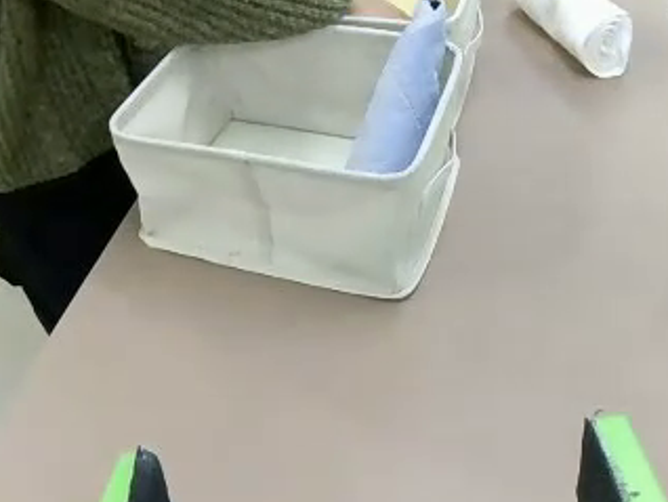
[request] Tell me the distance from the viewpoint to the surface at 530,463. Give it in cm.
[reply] 55 centimeters
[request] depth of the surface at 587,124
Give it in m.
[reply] 0.84 meters
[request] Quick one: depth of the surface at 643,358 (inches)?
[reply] 24 inches
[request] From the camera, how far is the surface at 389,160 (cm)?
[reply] 66 centimeters
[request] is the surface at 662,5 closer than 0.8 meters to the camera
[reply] no
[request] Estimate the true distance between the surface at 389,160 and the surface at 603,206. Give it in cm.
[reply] 24 centimeters
